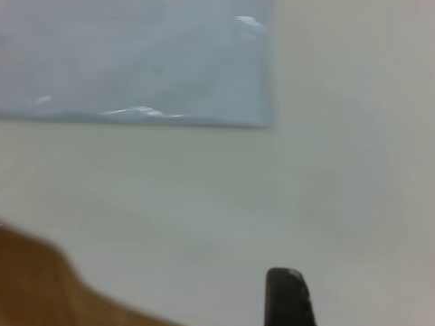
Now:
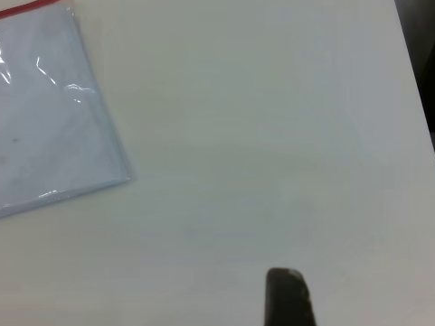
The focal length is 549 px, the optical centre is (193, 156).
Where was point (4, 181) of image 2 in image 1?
[156, 90]
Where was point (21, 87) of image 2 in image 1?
[196, 4]
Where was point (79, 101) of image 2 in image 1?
[246, 35]
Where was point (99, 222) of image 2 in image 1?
[231, 159]
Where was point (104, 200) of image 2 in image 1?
[241, 139]
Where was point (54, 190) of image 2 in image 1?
[198, 115]
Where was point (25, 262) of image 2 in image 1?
[153, 172]
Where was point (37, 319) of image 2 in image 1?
[149, 228]
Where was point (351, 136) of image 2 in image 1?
out of view
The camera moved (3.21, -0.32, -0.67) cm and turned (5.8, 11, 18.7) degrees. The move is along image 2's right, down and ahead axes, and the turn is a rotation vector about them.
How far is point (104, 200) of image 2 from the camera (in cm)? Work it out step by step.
In image 1: (241, 139)
Lens distortion: small
Without the rotation = (241, 139) rotated by (-5.8, -11, -18.7) degrees = (138, 196)
Disparity in x = 138 - 104 = 34 px
Pixels from centre = 138 - 193 = -55 px
Depth = (focal length * move right - pixels from centre * move ahead) / disparity = (549 * 3.21 - (-55) * (-0.67)) / 34 = (1762.29 - 36.85) / 34 = 1725.44 / 34 = 50.7 cm
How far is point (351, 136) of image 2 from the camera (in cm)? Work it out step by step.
In image 1: out of view, so can't triangulate
Depth by eye ≈ 56.5 cm
